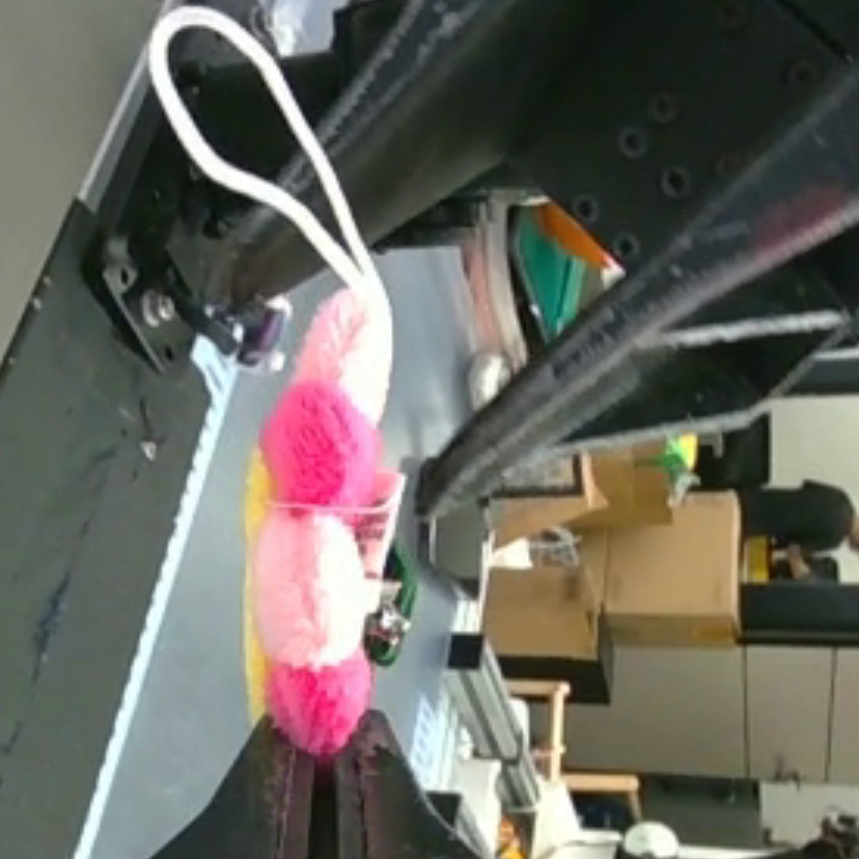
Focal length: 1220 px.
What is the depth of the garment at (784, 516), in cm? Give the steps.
Real span ~ 36.2 cm
Endpoints: (742, 516), (854, 516)
Span in pixels = 854 - 742 = 112 px
Depth = focal length * real span / span in pixels = 1220 * 36.2 / 112 = 394.3 cm
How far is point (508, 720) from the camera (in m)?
0.962
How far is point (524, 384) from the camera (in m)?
0.159
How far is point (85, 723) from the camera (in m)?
0.424
